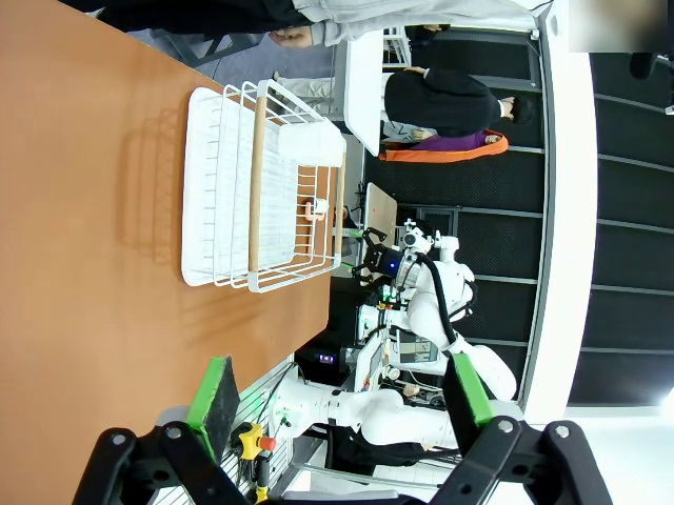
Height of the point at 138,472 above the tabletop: 29.7cm
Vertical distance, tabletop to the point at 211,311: 0.0cm
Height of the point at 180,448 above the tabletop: 31.1cm
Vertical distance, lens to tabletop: 38.3cm
